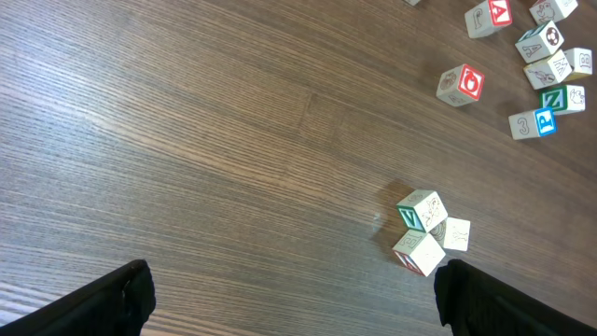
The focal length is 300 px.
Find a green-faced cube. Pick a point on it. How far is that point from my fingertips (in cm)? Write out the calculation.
Where the fingertips would meet: pixel (295, 276), depth ≈ 9.5 cm
Green-faced cube: pixel (422, 209), depth ≈ 28.3 cm
Ahead = object depth - fingertip depth = 28.3 - 9.5 = 18.8 cm
Right of the fingertips ≈ 11.6 cm
Down from the fingertips ≈ 0.4 cm
Distance = √(ahead² + right² + down²) = √(18.8² + 11.6² + 0.4²) = 22.1 cm
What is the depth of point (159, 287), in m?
0.240
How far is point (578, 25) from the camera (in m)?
0.410
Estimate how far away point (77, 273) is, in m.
0.224
